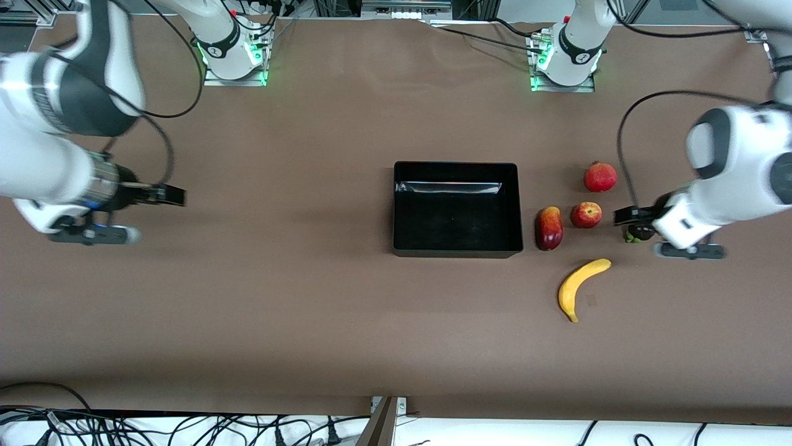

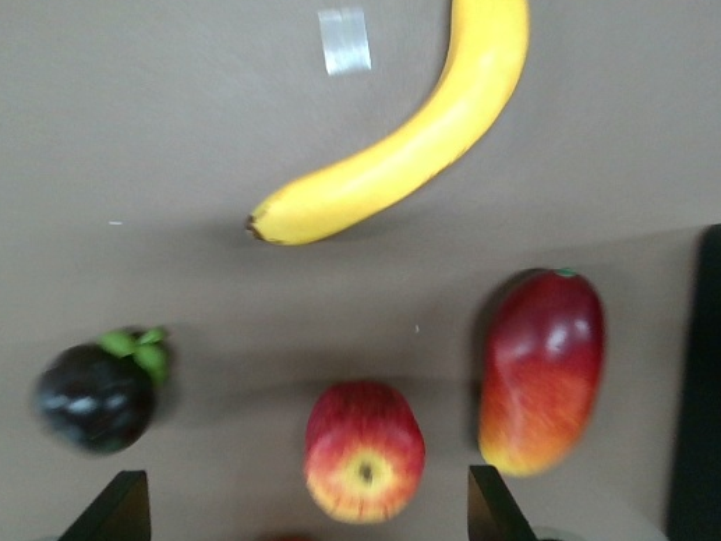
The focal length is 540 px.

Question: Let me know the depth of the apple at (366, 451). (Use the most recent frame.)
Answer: Approx. 27.5cm.

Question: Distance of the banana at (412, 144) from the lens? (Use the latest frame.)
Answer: Approx. 26.2cm.

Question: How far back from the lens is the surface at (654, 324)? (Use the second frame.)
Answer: Approx. 33.6cm.

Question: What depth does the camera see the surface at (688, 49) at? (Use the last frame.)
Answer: Approx. 29.6cm.

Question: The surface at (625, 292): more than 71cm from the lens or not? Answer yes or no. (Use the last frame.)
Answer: No.

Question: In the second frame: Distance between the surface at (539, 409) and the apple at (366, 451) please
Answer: Approx. 9.4cm.

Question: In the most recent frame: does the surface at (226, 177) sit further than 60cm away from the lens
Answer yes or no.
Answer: No.

